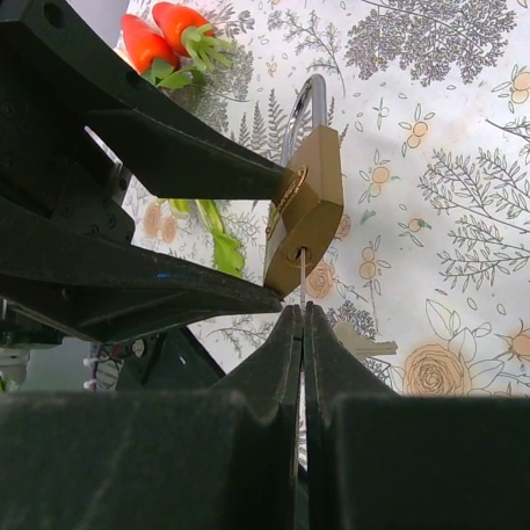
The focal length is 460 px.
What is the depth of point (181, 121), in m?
0.180
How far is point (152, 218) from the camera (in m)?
0.493
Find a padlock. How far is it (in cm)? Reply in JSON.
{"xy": [306, 208], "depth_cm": 15.7}
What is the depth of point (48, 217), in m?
0.168
